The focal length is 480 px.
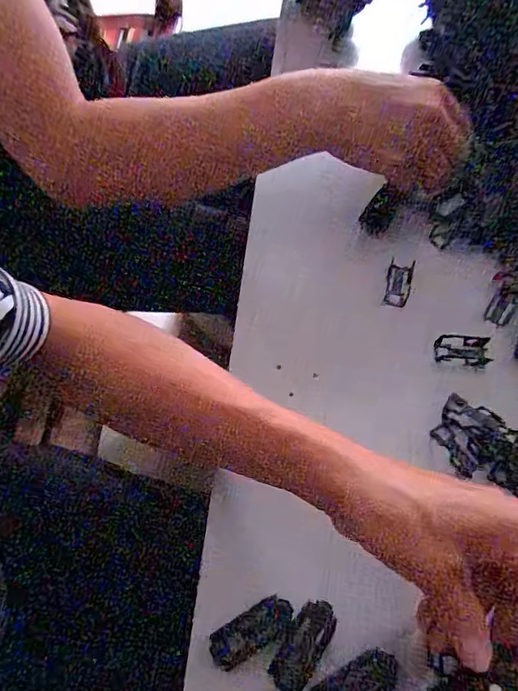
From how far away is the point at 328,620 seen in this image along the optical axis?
10.26 inches

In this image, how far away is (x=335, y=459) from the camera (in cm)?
23.0

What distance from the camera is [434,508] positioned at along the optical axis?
212 mm

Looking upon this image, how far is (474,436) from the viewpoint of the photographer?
326 millimetres

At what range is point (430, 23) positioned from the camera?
0.564 metres

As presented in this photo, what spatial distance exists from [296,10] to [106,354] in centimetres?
57.0

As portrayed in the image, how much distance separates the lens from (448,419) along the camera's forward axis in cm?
33.5

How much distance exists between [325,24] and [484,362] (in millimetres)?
497

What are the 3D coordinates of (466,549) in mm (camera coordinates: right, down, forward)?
(95, 94, 207)

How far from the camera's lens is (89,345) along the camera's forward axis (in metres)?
0.278

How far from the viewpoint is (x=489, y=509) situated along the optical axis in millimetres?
212

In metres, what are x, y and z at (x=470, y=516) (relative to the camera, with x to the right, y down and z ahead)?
(0.098, 0.080, 0.210)

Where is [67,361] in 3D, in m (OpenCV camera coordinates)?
(-0.110, 0.011, 0.278)

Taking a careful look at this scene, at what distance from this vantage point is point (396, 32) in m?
0.786

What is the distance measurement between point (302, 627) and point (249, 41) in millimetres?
762
